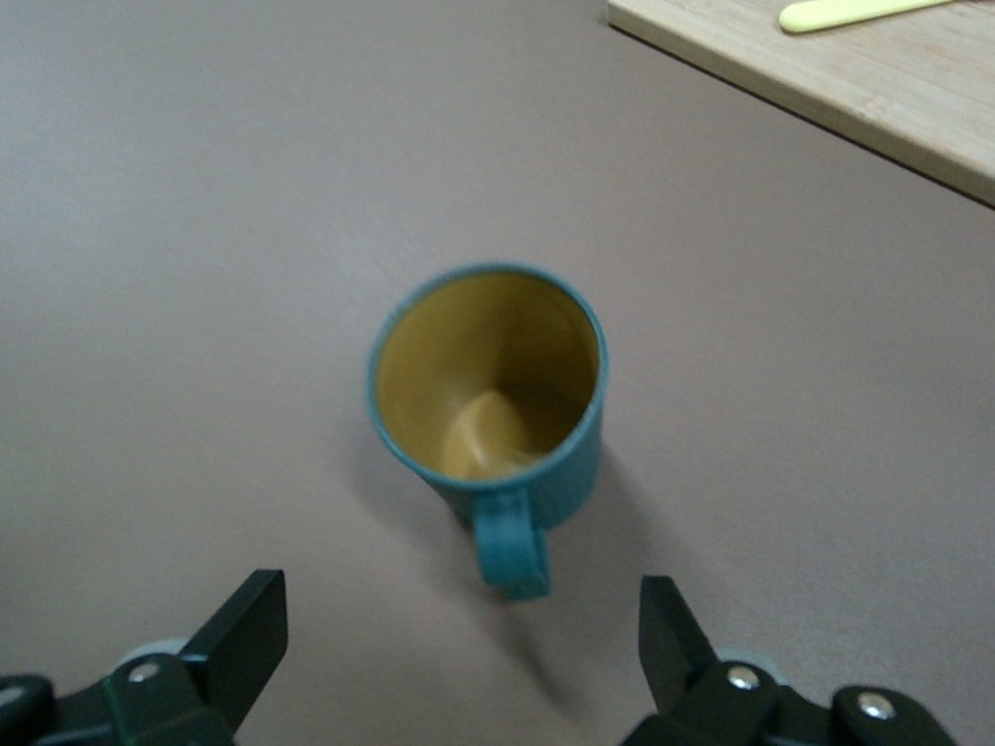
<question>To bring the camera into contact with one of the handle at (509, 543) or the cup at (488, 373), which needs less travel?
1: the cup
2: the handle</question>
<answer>2</answer>
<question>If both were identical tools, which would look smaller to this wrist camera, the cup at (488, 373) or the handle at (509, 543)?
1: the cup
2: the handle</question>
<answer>1</answer>
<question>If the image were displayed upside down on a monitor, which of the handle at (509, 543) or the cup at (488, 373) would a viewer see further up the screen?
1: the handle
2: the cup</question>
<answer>1</answer>
